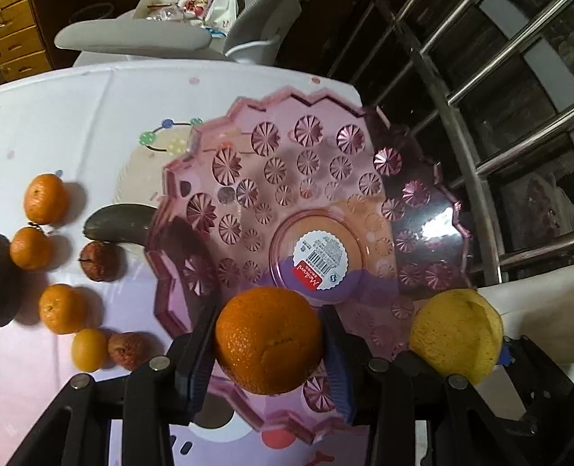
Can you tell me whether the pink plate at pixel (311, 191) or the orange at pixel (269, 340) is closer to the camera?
The orange
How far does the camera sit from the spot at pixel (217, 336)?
9 cm
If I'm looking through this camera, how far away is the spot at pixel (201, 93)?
26 cm
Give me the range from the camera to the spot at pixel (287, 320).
9 cm
